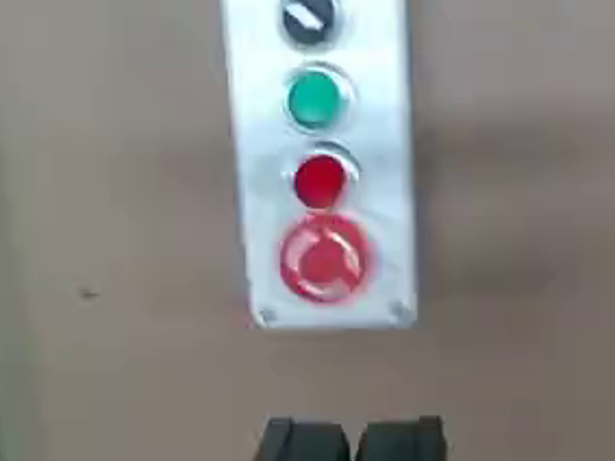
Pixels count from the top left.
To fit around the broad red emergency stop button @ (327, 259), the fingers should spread 37 mm.
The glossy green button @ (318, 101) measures 23 mm across.
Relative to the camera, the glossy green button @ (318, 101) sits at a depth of 337 mm.
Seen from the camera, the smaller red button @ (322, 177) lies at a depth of 343 mm.
